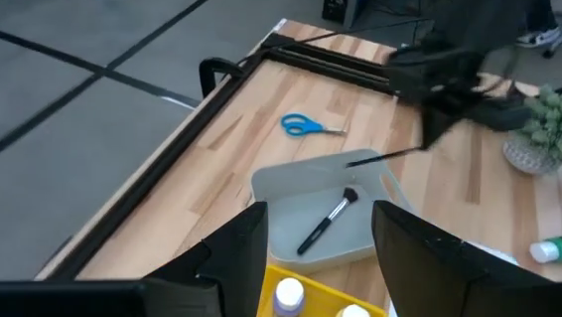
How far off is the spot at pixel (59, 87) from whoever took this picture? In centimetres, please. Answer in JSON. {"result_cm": 207.0}
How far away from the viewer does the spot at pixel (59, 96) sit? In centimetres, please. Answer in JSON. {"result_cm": 201.2}
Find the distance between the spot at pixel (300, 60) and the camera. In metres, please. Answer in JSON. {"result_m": 0.738}
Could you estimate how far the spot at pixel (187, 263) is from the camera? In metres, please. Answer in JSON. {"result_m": 0.064}
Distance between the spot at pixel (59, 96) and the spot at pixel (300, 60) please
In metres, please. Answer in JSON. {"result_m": 1.897}
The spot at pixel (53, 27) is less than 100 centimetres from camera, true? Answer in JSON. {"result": false}
